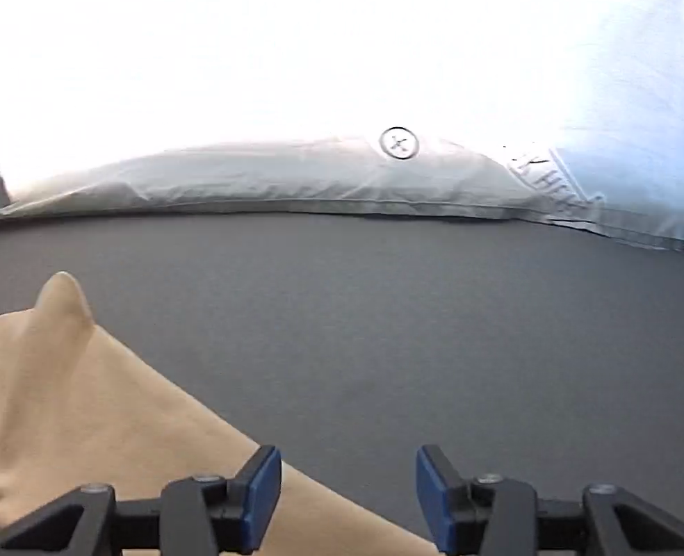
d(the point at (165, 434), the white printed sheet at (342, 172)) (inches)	10.0
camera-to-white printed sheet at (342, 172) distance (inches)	15.6
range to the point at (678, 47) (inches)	12.3
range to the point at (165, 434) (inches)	8.0
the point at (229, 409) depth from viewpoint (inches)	9.2
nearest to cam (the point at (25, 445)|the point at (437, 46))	point at (25, 445)
